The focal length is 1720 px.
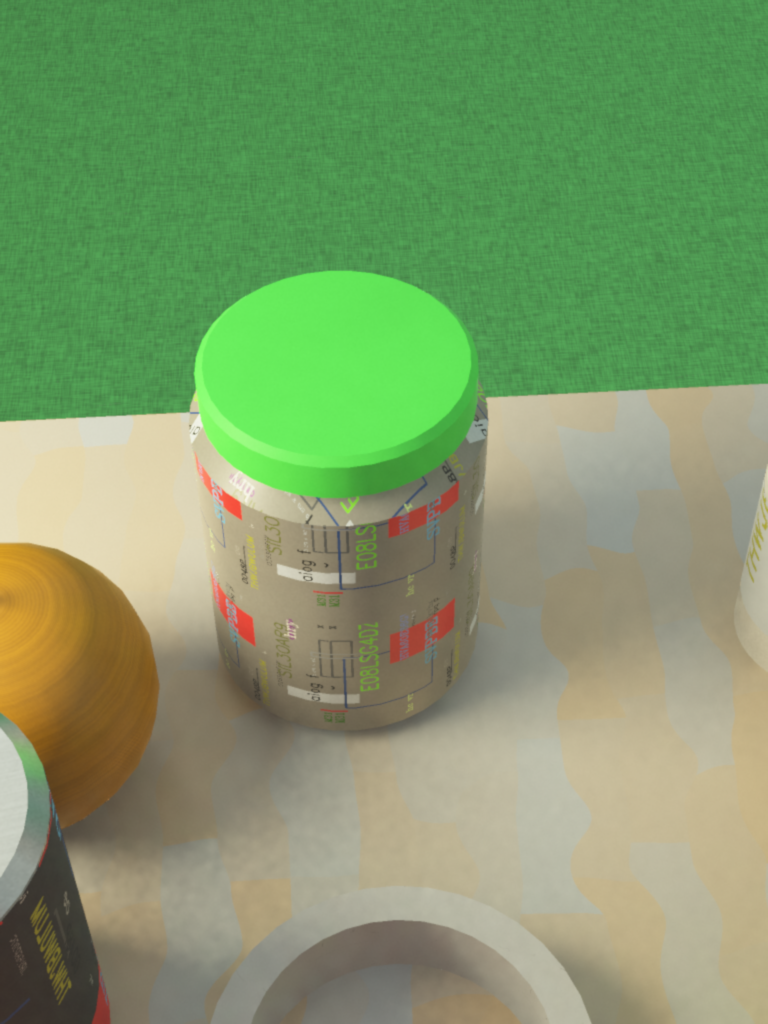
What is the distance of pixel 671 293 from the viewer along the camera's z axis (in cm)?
198.2

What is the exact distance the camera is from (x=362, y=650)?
0.473 m

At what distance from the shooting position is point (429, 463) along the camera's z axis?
0.434 m

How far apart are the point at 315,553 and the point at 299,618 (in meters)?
0.029

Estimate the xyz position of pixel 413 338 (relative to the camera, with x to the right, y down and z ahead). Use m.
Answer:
(0.008, -0.045, 0.450)

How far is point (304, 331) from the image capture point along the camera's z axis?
17.81 inches

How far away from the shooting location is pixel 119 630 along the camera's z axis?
45.7cm

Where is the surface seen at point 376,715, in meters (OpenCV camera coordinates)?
(-0.002, 0.059, 0.497)

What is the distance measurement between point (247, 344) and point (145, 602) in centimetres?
12.3

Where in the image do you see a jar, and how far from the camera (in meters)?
[341,496], 0.430 meters

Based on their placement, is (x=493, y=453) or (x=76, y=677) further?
(x=493, y=453)

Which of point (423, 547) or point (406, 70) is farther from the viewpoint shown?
point (406, 70)

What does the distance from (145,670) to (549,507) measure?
16.3 centimetres

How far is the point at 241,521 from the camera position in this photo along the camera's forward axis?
0.446 meters

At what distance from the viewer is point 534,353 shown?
1.917 metres

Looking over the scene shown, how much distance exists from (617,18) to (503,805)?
6.681ft

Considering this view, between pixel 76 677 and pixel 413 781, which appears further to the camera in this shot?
pixel 413 781

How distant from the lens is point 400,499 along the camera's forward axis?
436 millimetres
